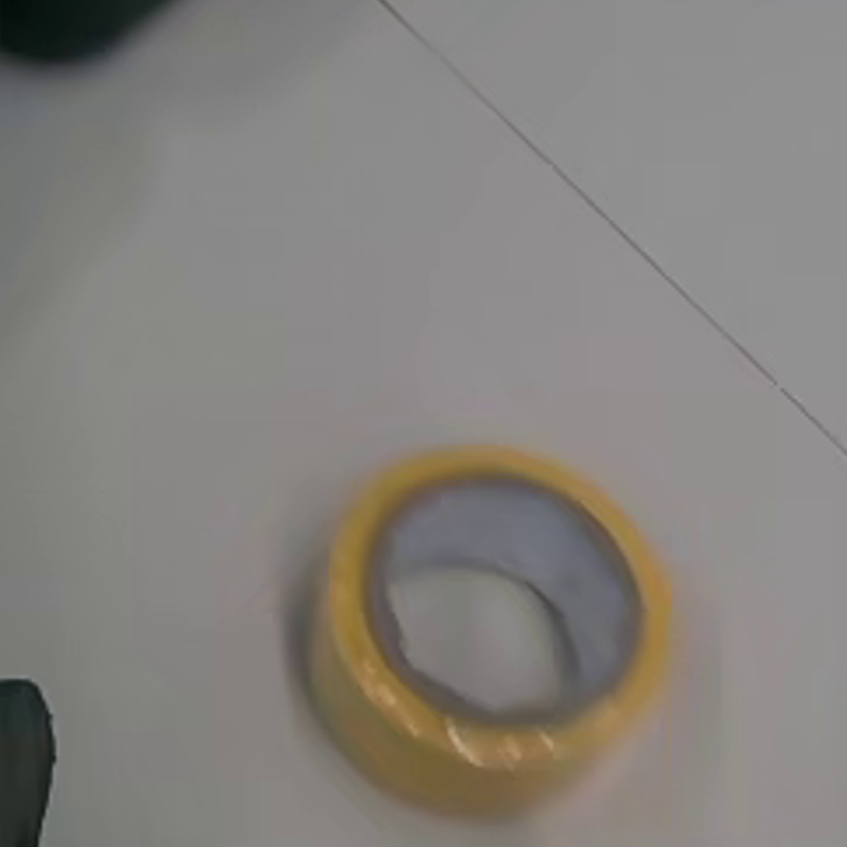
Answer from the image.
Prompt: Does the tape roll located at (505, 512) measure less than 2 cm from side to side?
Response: No.

